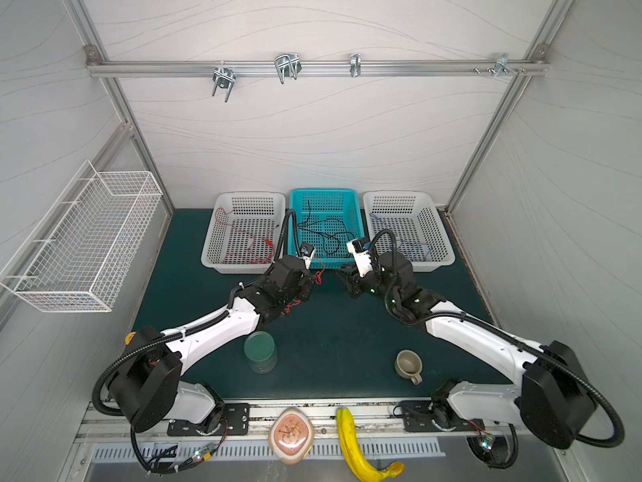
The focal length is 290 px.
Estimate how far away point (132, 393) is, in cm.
43.3
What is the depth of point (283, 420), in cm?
71.9
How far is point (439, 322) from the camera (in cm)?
56.0
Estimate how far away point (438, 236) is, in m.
1.05
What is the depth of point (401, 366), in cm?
79.6
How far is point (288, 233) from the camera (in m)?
1.03
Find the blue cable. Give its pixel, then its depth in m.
(427, 257), 1.075 m
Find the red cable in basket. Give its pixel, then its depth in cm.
(269, 243), 111.8 cm
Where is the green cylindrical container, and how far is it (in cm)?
(260, 351), 75.8 cm
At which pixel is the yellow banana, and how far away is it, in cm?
(348, 440), 67.4 cm
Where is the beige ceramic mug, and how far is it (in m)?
(409, 363), 0.842 m
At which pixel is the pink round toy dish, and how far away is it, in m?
(292, 433), 0.706 m
